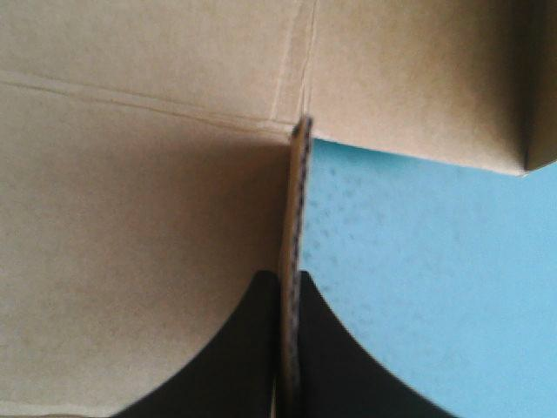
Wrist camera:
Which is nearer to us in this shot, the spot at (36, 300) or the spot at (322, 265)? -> The spot at (36, 300).
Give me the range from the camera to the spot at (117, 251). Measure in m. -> 0.168 metres.
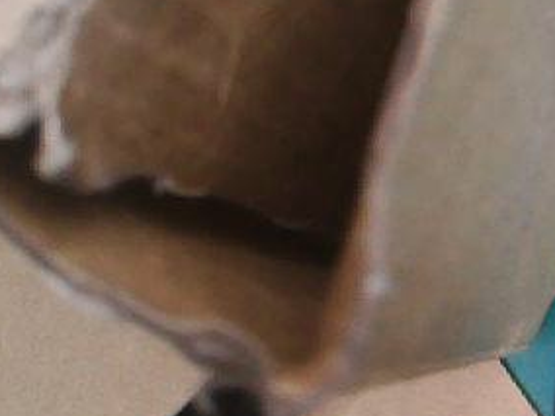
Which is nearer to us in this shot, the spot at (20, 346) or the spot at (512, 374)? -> The spot at (512, 374).
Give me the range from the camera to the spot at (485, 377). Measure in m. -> 0.238 metres.
